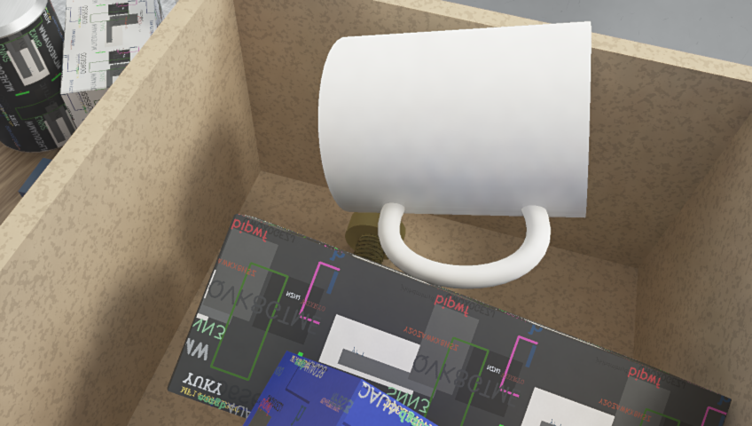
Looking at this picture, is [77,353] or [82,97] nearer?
[77,353]

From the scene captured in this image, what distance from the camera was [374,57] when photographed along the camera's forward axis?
27.9 centimetres

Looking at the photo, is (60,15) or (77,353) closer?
(77,353)

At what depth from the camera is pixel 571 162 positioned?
252 millimetres

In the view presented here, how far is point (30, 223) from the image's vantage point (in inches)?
9.36

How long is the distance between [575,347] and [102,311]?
214 millimetres

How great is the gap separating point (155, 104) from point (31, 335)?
115mm

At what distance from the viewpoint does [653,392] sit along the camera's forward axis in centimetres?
25.4

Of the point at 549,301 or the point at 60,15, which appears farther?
the point at 60,15

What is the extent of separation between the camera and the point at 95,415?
32.0 centimetres

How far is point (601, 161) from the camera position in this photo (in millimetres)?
369

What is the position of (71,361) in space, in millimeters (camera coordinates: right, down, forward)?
(-137, 67, 286)

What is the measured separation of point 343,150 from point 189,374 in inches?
4.38

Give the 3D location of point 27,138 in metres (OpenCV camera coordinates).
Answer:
(-0.252, -0.054, 0.459)

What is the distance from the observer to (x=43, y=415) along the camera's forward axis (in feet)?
0.904

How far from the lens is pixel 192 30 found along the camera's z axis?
31.7 centimetres

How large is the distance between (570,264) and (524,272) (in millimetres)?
182

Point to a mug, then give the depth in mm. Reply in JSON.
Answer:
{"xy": [459, 134], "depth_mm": 261}
